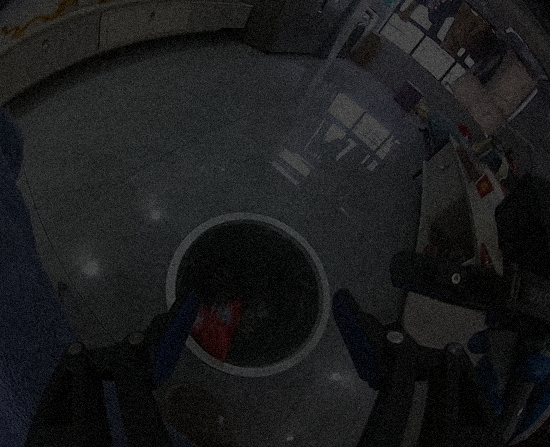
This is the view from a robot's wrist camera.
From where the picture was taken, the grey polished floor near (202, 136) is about 0.789 m away.
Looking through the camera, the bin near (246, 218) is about 0.371 m away.
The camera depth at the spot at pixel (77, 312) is 0.369 m.
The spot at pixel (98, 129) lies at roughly 0.623 m from the camera.
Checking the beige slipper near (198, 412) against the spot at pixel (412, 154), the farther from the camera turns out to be the spot at pixel (412, 154).
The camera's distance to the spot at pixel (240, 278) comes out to 0.493 m.
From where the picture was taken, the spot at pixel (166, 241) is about 0.560 m away.
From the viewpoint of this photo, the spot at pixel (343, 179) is 0.989 m away.
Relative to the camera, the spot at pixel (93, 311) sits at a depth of 0.393 m.
